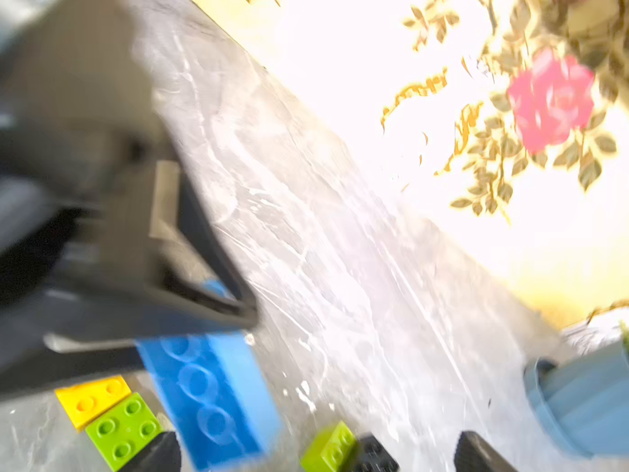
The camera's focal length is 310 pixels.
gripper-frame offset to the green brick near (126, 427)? 4.5 inches left, 2.9 inches down and 2.5 inches forward
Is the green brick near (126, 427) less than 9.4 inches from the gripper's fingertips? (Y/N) Y
